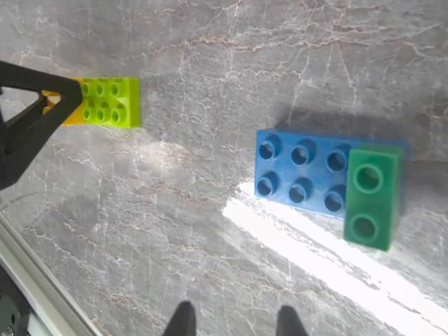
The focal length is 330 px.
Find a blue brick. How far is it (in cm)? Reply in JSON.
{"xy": [301, 161], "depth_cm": 14.4}
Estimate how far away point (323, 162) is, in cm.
13.9
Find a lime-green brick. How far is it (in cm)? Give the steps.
Position in the image: (111, 96)
Endpoints: (110, 78), (110, 126)
Size in pixels = 126 − 78 = 48 px
Real size ≈ 3.1 cm
Distance from the camera = focal length × real size / size in pixels = 330 × 3.1 / 48 = 21.3 cm
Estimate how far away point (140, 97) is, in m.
0.223
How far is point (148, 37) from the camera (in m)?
0.215
